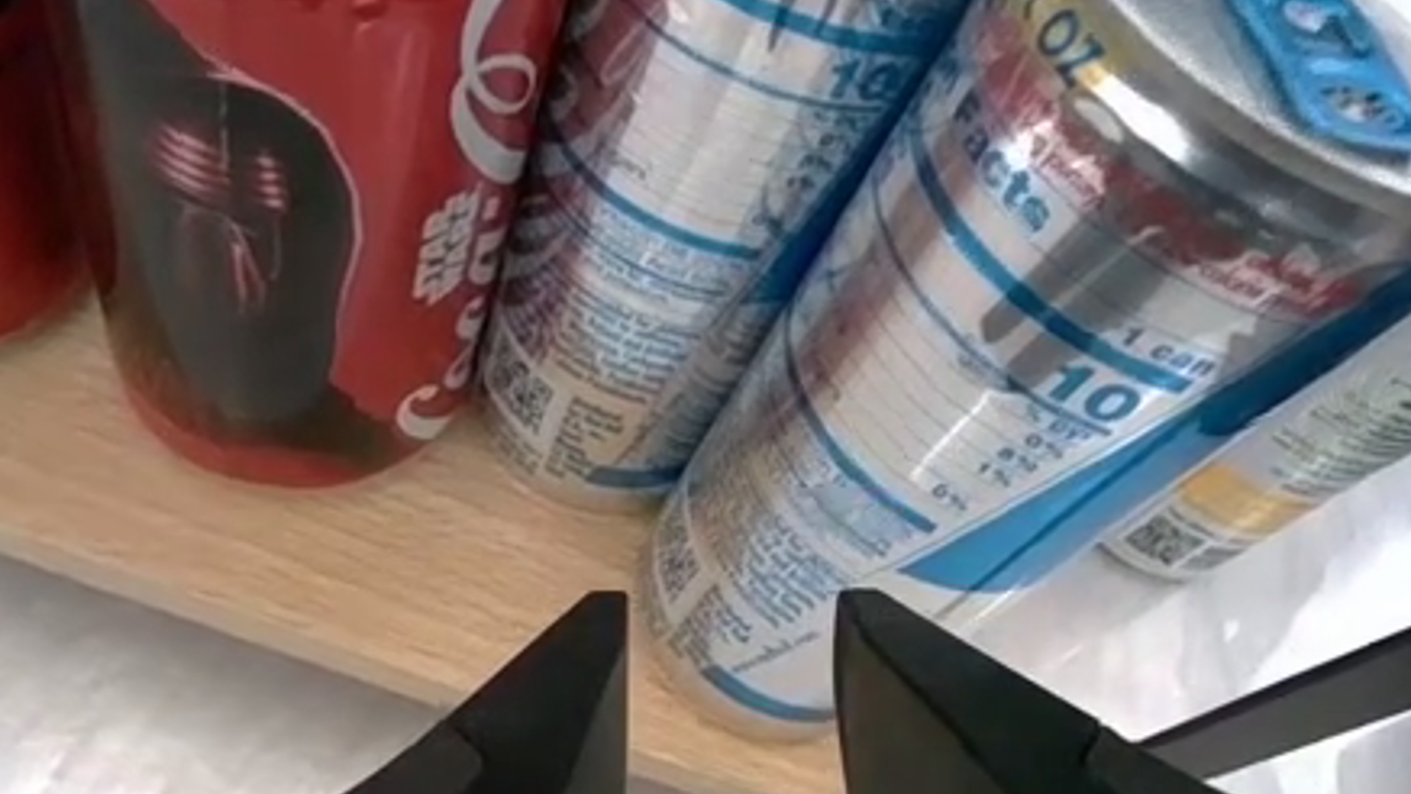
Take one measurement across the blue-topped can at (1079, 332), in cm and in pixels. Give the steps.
Actual span ~ 5.2 cm
Endpoints: (914, 104), (1181, 472)
Span in the image = sqrt((1181 - 914)**2 + (472 - 104)**2) = 455 px
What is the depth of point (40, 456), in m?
0.180
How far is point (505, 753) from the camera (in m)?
0.069
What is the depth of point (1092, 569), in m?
0.293
